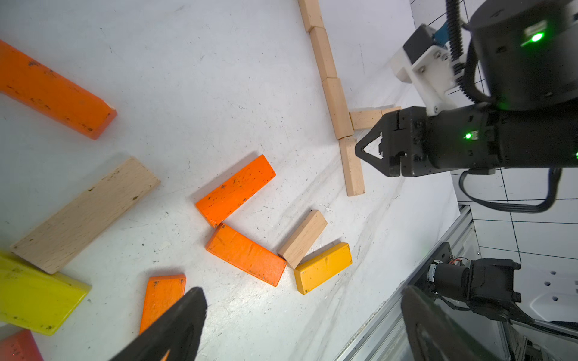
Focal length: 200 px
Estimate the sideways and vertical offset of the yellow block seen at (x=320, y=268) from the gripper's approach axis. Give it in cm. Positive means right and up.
(+3.0, -12.8)
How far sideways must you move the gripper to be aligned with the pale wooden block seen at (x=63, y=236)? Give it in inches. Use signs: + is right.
-6.6
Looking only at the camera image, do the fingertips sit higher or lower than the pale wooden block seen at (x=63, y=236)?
lower
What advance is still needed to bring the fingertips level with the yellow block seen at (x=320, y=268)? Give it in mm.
126
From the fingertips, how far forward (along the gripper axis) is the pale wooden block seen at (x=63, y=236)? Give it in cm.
5.1
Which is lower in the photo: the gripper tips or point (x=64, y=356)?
point (x=64, y=356)
